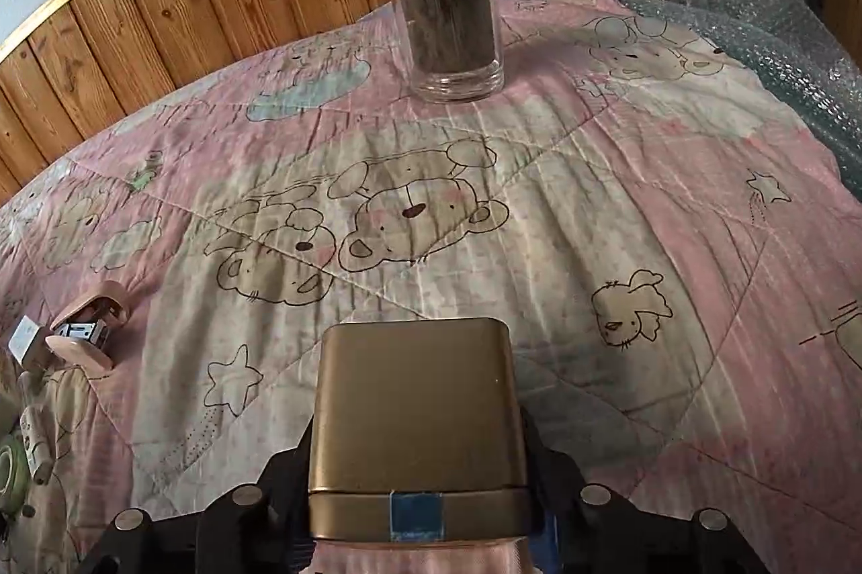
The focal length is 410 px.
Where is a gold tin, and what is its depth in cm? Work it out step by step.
Position in the image: (418, 426)
Edges: (313, 437), (523, 427)
Span in the image = sqrt((523 - 313)^2 + (437 - 427)^2) = 210 px
Physical span: about 4.8 cm
Distance = focal length * physical span / span in the image = 410 * 4.8 / 210 = 9.4 cm
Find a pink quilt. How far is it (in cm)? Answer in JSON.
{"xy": [690, 258], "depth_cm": 14.6}
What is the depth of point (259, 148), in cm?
25.4
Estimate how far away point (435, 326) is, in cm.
10.3
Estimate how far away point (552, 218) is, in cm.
17.1
